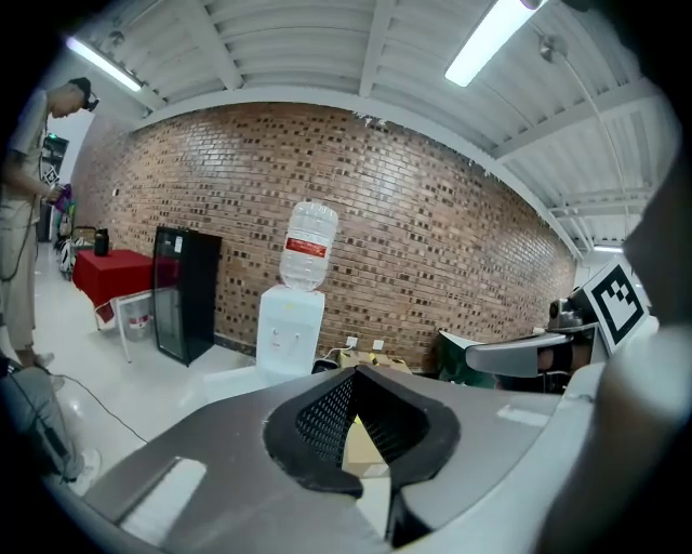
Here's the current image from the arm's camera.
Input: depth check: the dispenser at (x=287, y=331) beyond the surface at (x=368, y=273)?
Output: No
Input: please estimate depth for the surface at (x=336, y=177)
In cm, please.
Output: 115.6
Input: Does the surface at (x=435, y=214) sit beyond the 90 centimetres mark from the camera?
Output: Yes
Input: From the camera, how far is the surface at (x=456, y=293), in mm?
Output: 1393
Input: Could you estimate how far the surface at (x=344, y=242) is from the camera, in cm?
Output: 124.0
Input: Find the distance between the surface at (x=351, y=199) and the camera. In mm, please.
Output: 1192
